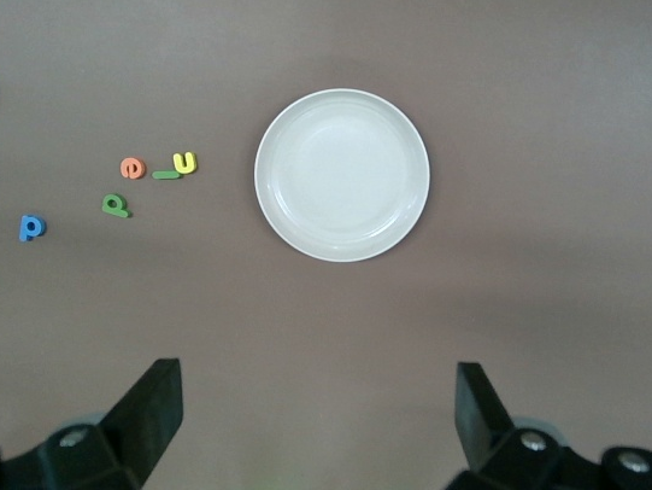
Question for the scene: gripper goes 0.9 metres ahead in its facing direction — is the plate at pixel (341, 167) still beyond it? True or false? false
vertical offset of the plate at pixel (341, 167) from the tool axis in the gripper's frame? 0.056 metres up
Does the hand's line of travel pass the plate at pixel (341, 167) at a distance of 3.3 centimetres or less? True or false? false
